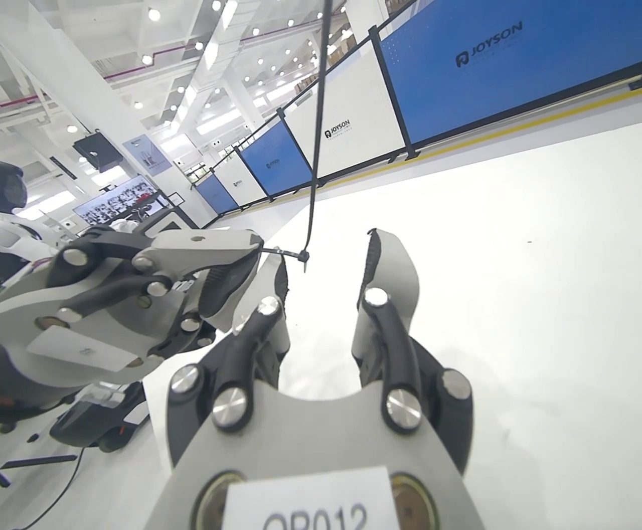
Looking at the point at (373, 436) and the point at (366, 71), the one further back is the point at (366, 71).
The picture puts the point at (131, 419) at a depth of 1.27 m.
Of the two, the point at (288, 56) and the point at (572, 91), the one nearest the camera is the point at (572, 91).
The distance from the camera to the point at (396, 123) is 2.20 m.
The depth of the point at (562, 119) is 1.44 m.
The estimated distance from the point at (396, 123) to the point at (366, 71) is 0.53 m.
